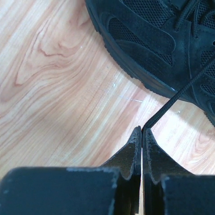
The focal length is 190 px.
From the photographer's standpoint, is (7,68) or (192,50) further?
(7,68)

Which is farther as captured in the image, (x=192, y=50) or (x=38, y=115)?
(x=38, y=115)

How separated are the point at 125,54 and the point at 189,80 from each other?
0.062 metres

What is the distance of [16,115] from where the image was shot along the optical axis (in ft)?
0.694

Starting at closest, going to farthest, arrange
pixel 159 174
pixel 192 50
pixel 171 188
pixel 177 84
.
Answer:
pixel 171 188
pixel 159 174
pixel 192 50
pixel 177 84

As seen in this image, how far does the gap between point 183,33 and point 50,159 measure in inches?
7.02

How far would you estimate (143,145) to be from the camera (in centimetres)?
10.8

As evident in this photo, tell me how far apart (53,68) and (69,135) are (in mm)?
71

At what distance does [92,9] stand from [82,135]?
0.123 m

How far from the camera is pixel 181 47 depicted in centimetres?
14.1

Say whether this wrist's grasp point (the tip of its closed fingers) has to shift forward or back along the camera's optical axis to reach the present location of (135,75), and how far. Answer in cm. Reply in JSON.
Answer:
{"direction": "forward", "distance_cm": 4.7}

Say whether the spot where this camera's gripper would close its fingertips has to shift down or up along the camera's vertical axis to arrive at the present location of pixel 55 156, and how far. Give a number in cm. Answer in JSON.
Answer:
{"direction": "down", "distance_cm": 3.2}

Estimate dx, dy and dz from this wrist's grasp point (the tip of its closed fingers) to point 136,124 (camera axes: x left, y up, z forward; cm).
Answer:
(-0.6, 0.0, 6.8)

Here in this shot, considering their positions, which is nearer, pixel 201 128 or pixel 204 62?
pixel 204 62

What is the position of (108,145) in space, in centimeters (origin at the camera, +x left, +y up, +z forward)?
(-0.2, -4.2, 21.7)

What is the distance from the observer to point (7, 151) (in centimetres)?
21.5

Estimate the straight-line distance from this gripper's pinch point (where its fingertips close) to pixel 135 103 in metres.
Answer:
0.070

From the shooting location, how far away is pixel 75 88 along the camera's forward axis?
21.0cm

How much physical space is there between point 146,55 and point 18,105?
13.6 cm

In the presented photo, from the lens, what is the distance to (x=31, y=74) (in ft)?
0.681

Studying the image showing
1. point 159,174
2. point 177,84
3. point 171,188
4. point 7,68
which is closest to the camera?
point 171,188

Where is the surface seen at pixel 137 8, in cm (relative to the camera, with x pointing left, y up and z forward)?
(-2.3, 7.4, 14.4)

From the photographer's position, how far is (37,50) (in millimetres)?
206

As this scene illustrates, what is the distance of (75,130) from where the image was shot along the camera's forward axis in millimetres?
214

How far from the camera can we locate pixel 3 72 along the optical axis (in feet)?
0.680

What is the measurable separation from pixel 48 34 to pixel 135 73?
93mm

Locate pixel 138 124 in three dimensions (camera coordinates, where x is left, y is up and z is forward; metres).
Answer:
(-0.035, -0.019, 0.215)
